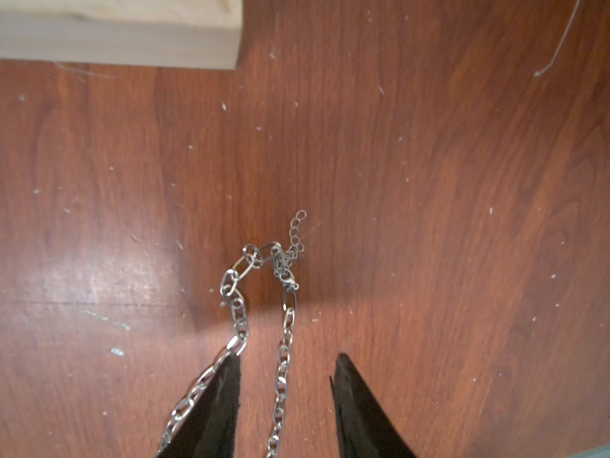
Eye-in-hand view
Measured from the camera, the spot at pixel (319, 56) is 9.6 cm away.
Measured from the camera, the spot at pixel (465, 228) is 14.5 cm away.
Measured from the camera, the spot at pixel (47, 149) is 7.7 cm away.
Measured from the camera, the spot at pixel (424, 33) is 10.7 cm away.
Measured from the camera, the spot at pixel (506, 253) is 16.1 cm away.
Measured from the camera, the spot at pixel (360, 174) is 11.6 cm away.
